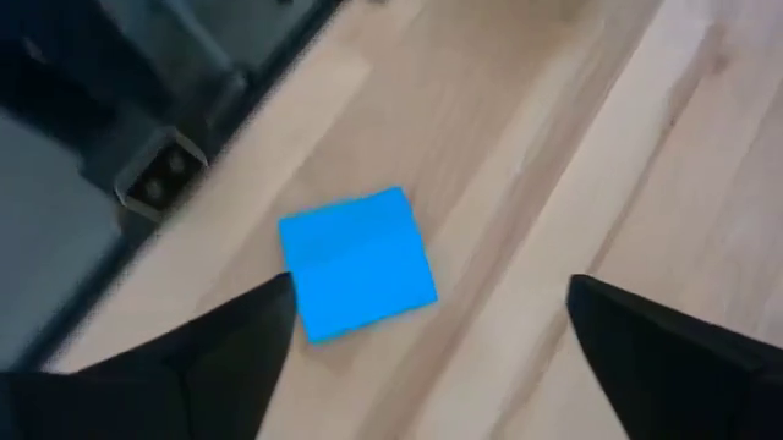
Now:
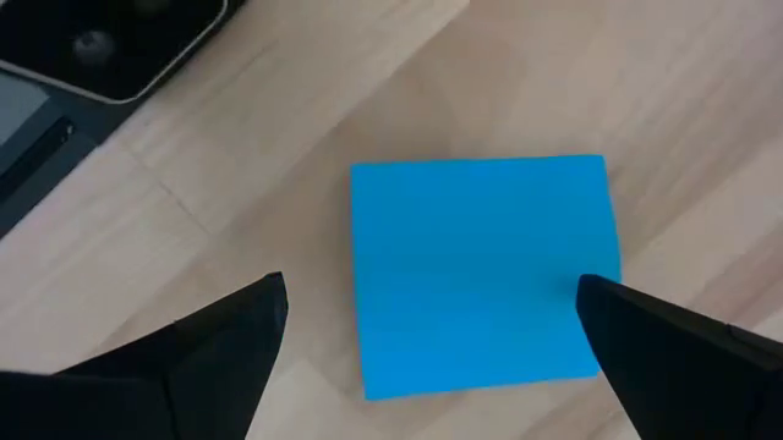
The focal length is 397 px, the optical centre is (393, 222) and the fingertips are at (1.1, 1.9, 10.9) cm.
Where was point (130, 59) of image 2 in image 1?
[166, 193]
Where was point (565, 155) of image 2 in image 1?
[383, 190]
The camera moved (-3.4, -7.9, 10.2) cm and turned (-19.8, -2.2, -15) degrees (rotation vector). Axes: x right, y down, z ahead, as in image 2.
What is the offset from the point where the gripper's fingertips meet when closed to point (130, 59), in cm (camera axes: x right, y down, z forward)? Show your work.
Same point in image 1: (166, 193)
Lens distortion: small
Without the rotation = (166, 193) rotated by (19.8, 2.2, 15) degrees = (196, -15)
Parallax in y = -15 - 59 = -74 px
Pixels from centre = -15 - 222 = -237 px
Depth = (focal length * move down - pixels from centre * move ahead) / parallax = (397 * (-7.9) - (-237) * 10.2) / (-74) = (-3136.3 - (-2417.4)) / (-74) = -718.9 / (-74) = 9.7 cm
Right of the camera = (x - centre x) * depth / focal length = (130 - 393) * 9.7 / 397 = -6.4 cm
Down from the camera = (y - centre y) * depth / focal length = (59 - 222) * 9.7 / 397 = -4.0 cm
From the fingertips = (right, down, depth) - fingertips = (-6.4, -4.0, 9.7) - (1.1, 1.9, 10.9) = (-7.5, -5.9, -1.2) cm
Is that point where the fingertips would close? no
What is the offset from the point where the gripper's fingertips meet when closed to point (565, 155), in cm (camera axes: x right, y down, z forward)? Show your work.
Same point in image 1: (383, 190)
Lens distortion: small
Without the rotation = (383, 190) rotated by (19.8, 2.2, 15) degrees = (427, 44)
Parallax in x = 427 - 565 = -138 px
Pixels from centre = 427 - 393 = 34 px
Depth = (focal length * move right - pixels from centre * move ahead) / parallax = (397 * (-3.4) - 34 * 10.2) / (-138) = (-1349.8 - 346.8) / (-138) = -1696.6 / (-138) = 12.3 cm
Right of the camera = (x - centre x) * depth / focal length = (565 - 393) * 12.3 / 397 = 5.3 cm
Down from the camera = (y - centre y) * depth / focal length = (155 - 222) * 12.3 / 397 = -2.1 cm
From the fingertips = (right, down, depth) - fingertips = (5.3, -2.1, 12.3) - (1.1, 1.9, 10.9) = (4.2, -4.0, 1.4) cm
Is that point where the fingertips would close? no
